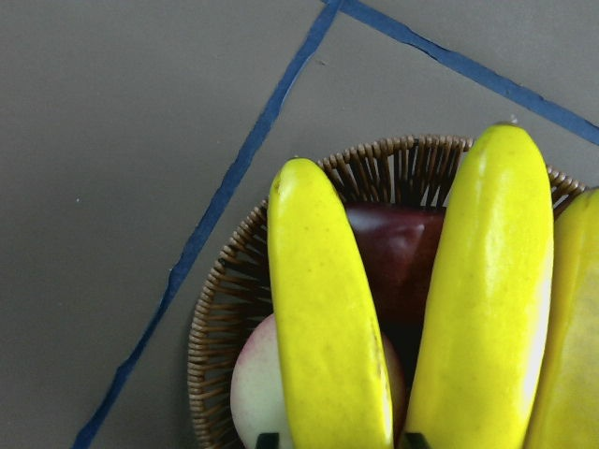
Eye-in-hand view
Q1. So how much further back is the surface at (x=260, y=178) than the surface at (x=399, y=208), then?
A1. 57 mm

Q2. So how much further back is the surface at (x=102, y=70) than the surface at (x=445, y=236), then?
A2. 99 mm

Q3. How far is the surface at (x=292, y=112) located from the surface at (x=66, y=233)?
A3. 157 mm

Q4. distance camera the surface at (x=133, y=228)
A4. 264 mm

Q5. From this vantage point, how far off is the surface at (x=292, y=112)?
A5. 258 mm

